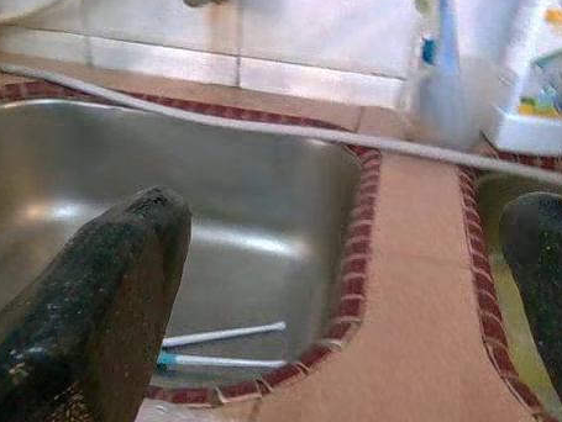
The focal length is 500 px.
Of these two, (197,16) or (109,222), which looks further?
(197,16)

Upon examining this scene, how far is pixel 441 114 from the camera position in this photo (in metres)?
0.42

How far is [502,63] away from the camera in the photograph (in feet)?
1.44

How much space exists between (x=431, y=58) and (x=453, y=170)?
0.319 ft

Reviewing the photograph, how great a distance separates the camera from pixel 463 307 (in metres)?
0.28

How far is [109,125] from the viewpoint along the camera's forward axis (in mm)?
532

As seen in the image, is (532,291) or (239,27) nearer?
(532,291)

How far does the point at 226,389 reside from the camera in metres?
0.22

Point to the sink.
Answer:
(127, 198)

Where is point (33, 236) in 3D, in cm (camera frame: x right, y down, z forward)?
(-26.9, 2.7, 55.6)

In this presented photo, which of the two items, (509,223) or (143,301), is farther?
(509,223)

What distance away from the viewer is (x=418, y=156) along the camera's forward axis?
0.43 m

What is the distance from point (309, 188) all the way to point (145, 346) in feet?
1.38

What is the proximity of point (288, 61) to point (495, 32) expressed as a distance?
0.22 m

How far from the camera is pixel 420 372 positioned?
0.774ft

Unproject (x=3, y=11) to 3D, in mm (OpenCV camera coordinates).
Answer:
(-331, -238, 593)

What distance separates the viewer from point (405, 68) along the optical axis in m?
0.52

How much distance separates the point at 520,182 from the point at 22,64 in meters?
0.56
